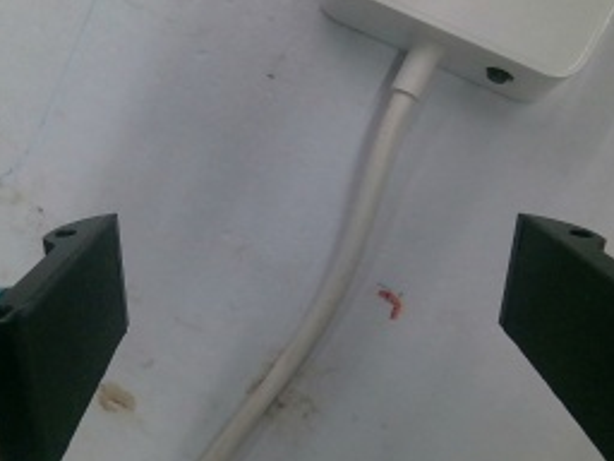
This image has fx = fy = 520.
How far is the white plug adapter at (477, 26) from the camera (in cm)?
15.6
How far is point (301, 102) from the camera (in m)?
0.188
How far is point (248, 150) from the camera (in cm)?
19.1
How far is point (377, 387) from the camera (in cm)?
18.6
